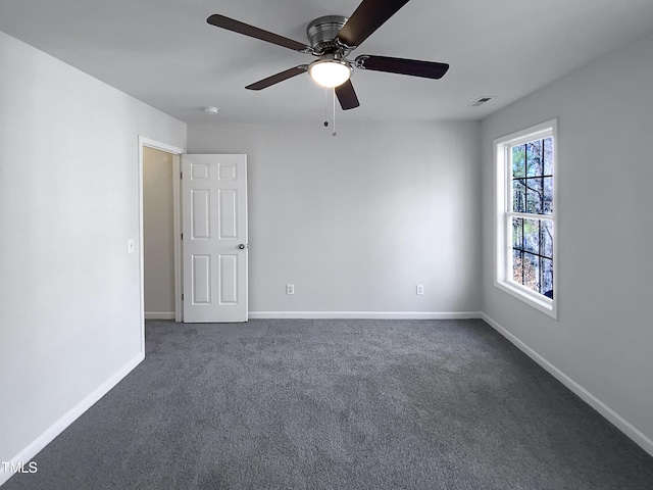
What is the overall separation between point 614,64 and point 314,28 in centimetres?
194

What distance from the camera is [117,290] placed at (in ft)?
10.3

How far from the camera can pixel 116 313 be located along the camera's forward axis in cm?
313

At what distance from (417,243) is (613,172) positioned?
233cm

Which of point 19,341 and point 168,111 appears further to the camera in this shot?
point 168,111

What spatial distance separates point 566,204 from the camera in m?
2.95

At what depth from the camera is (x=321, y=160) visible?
4598 millimetres

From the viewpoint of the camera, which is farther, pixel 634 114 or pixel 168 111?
pixel 168 111

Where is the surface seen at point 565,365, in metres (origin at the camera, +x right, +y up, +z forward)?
(1.87, -0.94, 2.97)

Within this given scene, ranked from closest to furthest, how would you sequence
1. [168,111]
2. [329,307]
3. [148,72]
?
[148,72] < [168,111] < [329,307]

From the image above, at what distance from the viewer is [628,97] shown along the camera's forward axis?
2326mm

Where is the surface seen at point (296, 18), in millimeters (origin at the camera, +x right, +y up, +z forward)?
(-154, 1158, 1949)

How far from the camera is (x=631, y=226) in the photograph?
2.32 meters

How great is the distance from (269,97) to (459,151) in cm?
239

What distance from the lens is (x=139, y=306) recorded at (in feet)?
11.4

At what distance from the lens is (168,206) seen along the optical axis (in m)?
4.63

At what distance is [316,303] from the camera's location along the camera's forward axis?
4.71 metres

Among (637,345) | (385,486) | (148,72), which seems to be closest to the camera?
(385,486)

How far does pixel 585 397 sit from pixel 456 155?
2.84 m

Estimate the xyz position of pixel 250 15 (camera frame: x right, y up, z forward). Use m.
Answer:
(-0.38, 1.16, 1.92)

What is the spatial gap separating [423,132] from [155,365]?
378cm

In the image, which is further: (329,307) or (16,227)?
(329,307)

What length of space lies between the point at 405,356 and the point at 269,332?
1514 mm
